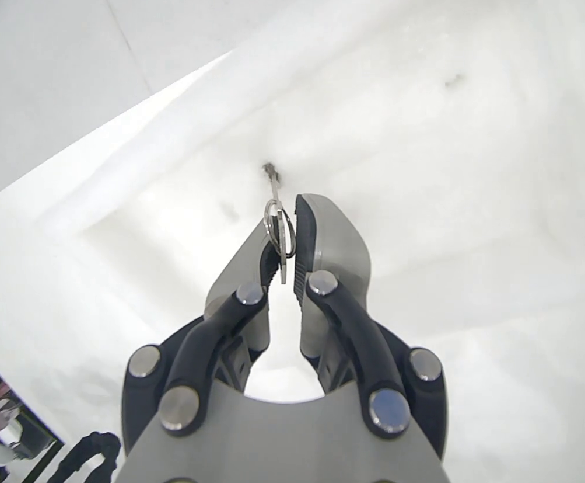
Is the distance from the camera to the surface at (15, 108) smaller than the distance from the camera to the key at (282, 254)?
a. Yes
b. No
b
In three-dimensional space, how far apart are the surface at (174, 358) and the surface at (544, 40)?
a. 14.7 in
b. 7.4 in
b
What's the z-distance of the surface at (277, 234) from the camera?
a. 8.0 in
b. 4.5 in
b
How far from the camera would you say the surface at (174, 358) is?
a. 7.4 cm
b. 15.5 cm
a
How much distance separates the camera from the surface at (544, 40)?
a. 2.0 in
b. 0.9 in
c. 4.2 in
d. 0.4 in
c
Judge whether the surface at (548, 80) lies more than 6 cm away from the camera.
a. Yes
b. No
a
